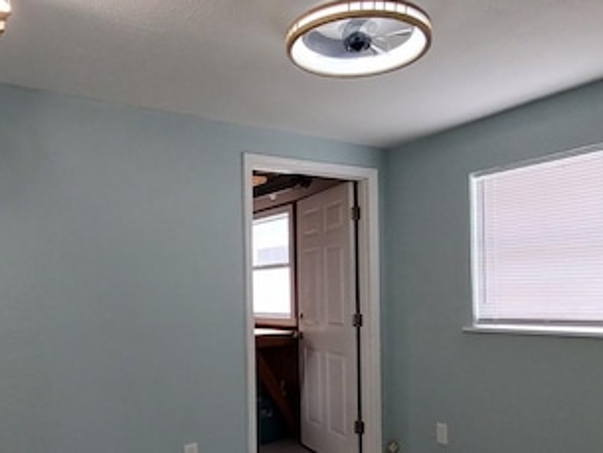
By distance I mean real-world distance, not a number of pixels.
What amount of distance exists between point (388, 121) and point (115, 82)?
1.54m

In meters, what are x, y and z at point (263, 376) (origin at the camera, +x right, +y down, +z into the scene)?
(-0.33, 1.28, 4.45)

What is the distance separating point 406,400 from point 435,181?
144 cm

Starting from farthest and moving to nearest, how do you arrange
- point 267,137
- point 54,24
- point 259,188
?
point 259,188, point 267,137, point 54,24

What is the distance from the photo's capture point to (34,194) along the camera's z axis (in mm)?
2521

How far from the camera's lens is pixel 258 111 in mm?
3043

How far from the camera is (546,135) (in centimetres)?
300

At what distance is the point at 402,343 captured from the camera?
3656 millimetres

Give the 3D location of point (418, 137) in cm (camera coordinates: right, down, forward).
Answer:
(73, -54, 366)

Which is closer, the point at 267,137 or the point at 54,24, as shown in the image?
the point at 54,24

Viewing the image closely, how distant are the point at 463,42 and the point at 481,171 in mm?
1134

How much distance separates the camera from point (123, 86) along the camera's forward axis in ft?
8.59

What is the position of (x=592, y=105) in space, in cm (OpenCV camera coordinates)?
(138, -55, 282)

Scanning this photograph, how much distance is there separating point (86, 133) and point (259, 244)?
10.1ft

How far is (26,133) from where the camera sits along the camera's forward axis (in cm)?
255

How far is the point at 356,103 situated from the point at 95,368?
1.89 meters

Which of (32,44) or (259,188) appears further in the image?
(259,188)

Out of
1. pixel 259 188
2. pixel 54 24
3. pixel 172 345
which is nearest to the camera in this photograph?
pixel 54 24

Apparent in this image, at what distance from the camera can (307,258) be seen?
4.28 m

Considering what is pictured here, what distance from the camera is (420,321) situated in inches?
140

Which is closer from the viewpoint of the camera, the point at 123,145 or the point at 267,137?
the point at 123,145

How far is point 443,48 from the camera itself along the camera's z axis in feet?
7.76

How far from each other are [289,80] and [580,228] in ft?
5.38
